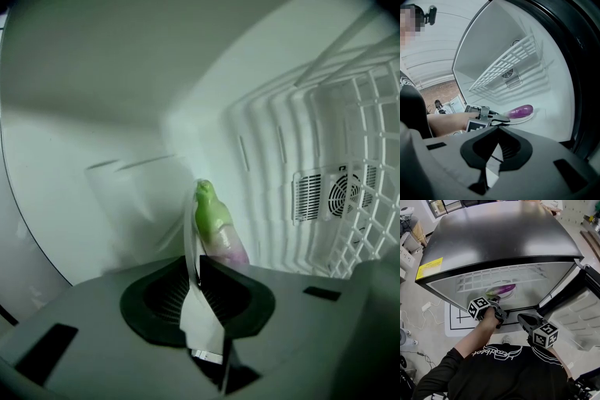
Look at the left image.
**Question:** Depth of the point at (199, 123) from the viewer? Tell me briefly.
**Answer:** Depth: 159mm.

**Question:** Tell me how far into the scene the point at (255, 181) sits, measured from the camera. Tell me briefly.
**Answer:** Approximately 188mm.

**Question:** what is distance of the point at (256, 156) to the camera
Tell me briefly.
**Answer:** I'd estimate 170mm.

